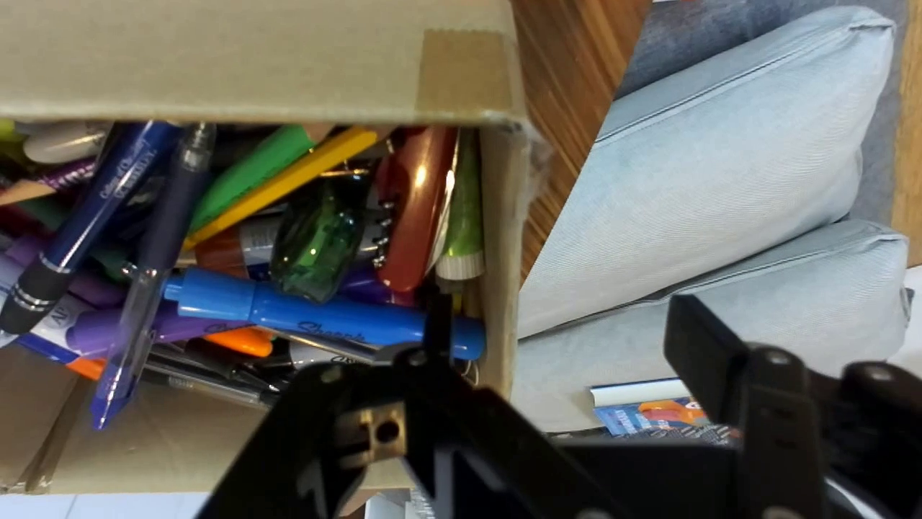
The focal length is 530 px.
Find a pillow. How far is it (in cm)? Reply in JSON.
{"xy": [718, 174], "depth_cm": 61.2}
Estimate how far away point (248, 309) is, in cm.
18.8
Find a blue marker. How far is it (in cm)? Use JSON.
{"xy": [216, 296], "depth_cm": 18.6}
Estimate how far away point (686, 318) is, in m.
0.150
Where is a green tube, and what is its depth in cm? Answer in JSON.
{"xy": [289, 143], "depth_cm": 15.0}
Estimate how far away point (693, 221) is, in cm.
65.2
